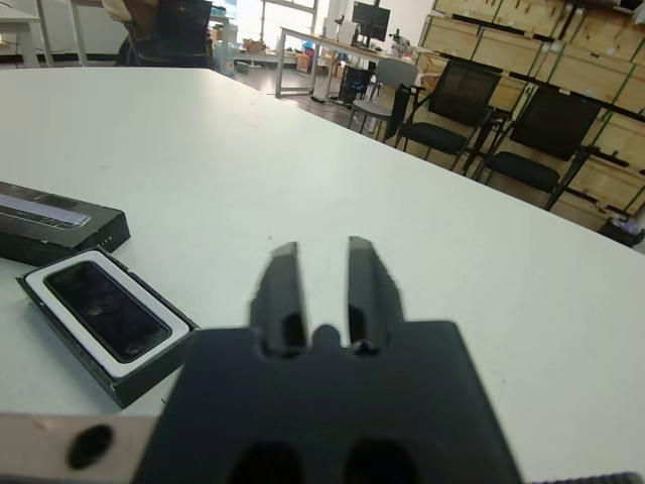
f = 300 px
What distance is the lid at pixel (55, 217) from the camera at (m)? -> about 0.209 m
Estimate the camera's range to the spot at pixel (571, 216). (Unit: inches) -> about 86.2 in
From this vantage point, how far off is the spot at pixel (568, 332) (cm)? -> about 26.9 cm
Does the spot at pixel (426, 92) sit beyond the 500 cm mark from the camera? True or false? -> false
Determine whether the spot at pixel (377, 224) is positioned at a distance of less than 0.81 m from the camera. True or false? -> true
